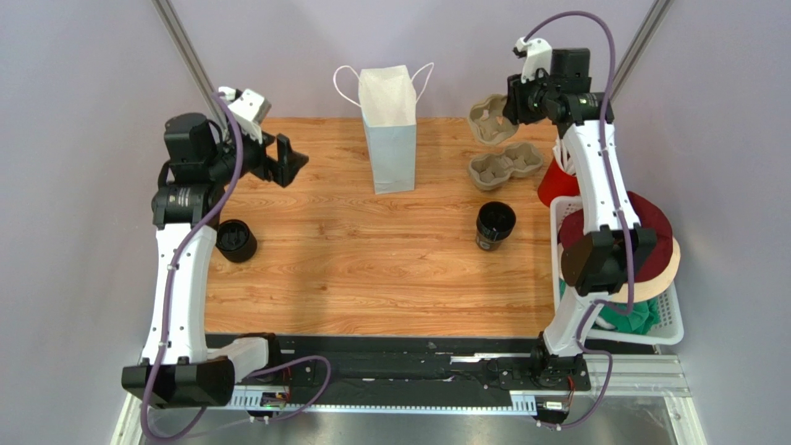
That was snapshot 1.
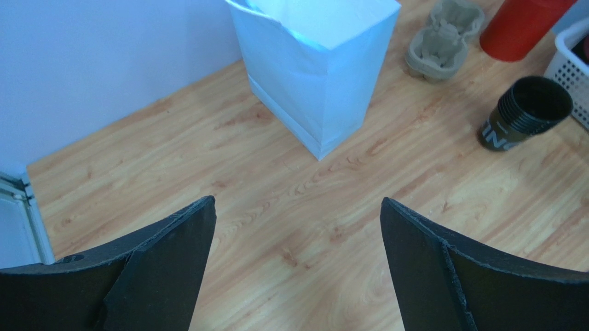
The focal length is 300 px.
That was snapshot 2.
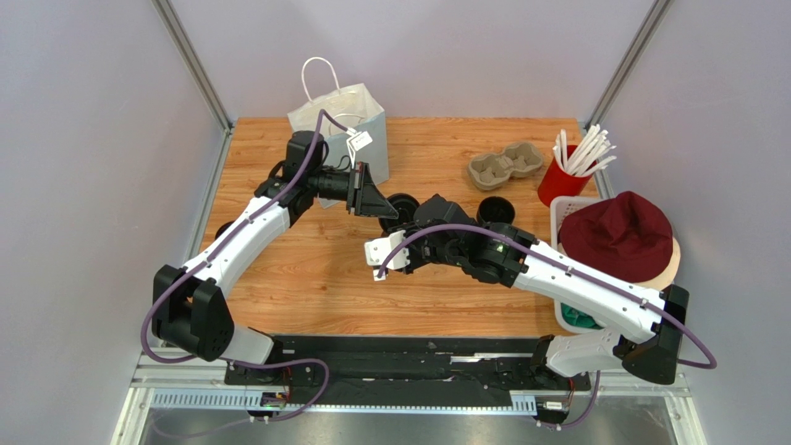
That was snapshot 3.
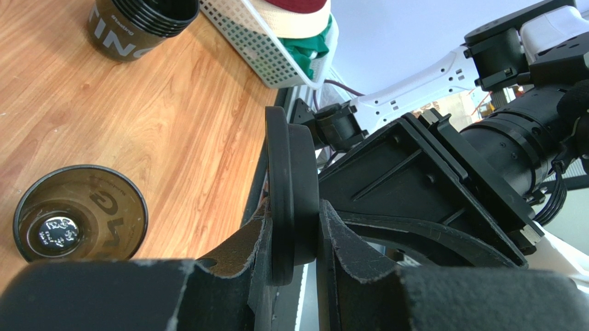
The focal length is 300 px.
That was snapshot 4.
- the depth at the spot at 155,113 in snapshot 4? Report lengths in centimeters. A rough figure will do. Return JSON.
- {"answer_cm": 40}
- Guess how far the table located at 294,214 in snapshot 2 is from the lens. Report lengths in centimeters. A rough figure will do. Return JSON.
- {"answer_cm": 52}
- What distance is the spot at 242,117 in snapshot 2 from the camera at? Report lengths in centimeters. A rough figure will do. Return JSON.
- {"answer_cm": 60}
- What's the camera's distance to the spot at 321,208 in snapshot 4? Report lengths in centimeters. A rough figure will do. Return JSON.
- {"answer_cm": 12}
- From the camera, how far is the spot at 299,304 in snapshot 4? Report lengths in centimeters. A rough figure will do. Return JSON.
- {"answer_cm": 51}
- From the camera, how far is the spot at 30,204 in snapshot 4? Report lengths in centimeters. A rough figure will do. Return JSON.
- {"answer_cm": 24}
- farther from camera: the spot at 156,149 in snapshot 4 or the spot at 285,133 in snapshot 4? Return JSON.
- {"answer": "spot at 156,149 in snapshot 4"}
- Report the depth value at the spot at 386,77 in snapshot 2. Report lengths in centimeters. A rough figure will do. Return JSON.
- {"answer_cm": 64}
